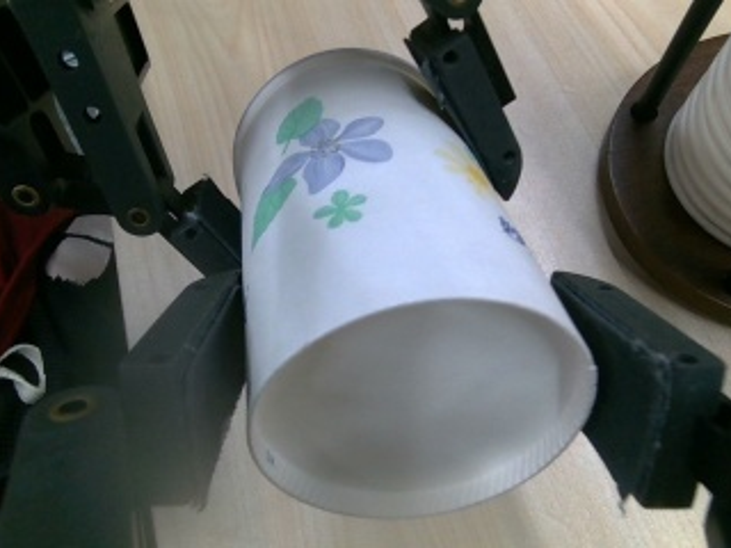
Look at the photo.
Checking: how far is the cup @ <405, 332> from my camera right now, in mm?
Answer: 66 millimetres
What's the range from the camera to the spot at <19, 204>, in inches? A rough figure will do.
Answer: 4 inches
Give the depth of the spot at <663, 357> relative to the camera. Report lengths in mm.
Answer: 62 millimetres
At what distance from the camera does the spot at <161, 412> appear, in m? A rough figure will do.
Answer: 0.06 metres
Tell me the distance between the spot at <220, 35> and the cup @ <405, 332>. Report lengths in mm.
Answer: 215 millimetres
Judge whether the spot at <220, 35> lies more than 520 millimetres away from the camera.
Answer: no
